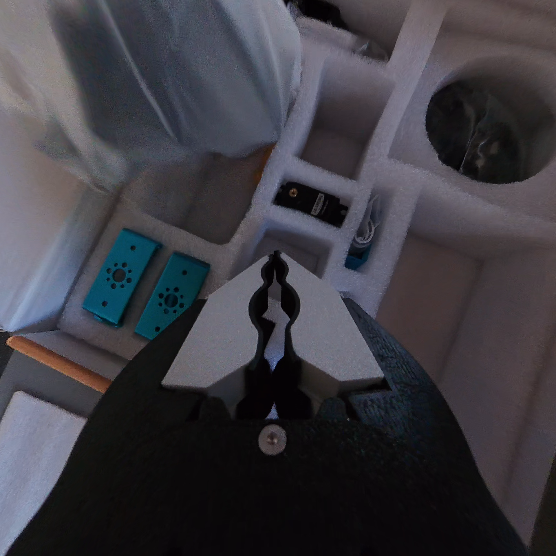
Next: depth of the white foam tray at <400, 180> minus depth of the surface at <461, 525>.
11.0 centimetres
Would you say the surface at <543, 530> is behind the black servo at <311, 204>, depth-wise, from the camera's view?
yes
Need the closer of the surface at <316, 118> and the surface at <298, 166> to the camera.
the surface at <298, 166>
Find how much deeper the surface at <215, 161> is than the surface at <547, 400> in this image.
5.8 centimetres
